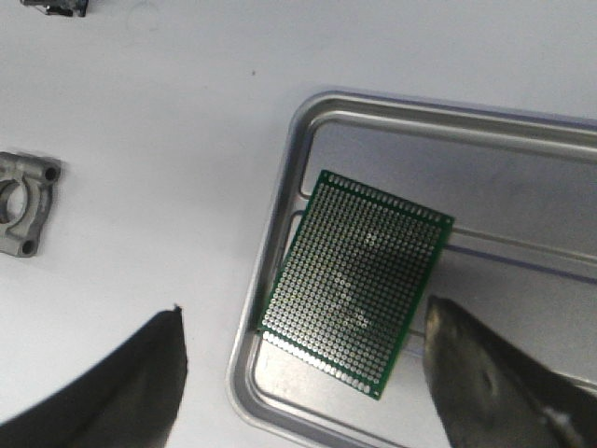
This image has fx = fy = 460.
Give me the range from the camera to the tray at <515, 176>. In centimeters, please.
About 18.6 centimetres.
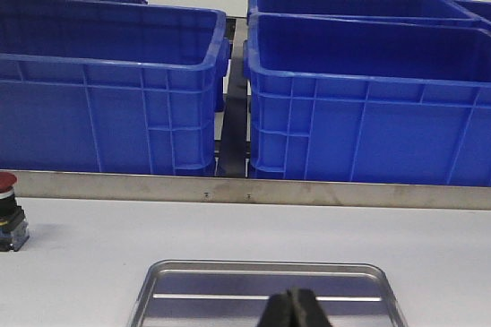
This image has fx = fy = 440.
Give me the range from the camera to the tray at <198, 309>. In centimeters, please.
About 39.7 centimetres.
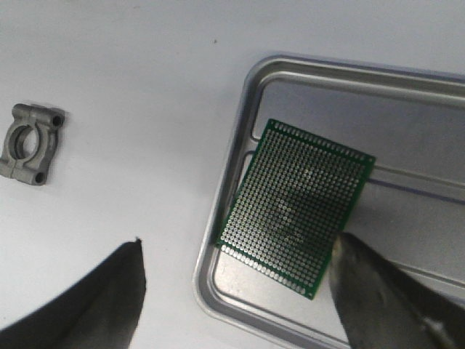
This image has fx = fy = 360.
Give me the range from the camera to the tray at <402, 118>. In centimeters, please.
About 18.5 centimetres.
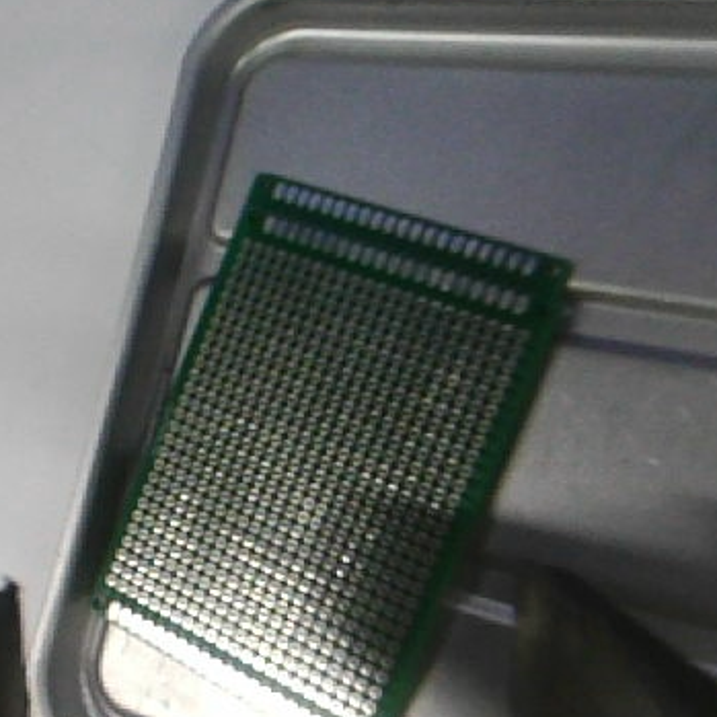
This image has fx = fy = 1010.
Give me the range from the camera to the tray at <699, 142>. In centimeters, please.
About 16.1 centimetres.
